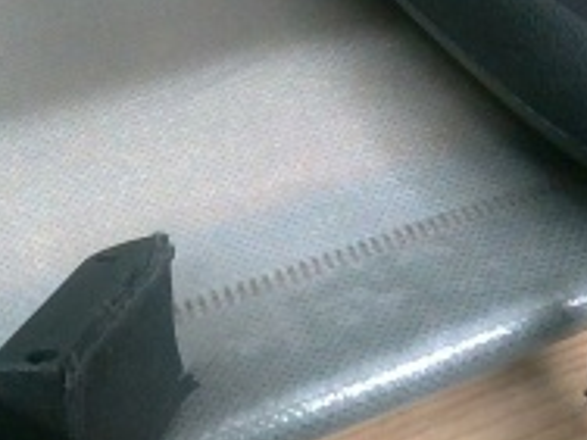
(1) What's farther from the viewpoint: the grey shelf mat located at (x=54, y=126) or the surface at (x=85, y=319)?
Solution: The grey shelf mat located at (x=54, y=126)
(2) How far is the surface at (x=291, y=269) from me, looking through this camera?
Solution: 0.119 m
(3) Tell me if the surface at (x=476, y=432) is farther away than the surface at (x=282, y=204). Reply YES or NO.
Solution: NO
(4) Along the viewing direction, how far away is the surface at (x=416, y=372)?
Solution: 0.106 m
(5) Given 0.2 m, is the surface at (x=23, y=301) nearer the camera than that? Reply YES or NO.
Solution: YES
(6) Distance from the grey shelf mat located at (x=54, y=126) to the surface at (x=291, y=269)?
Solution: 0.060 m
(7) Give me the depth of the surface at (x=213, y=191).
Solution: 0.130 m
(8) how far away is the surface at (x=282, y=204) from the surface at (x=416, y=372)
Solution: 0.041 m
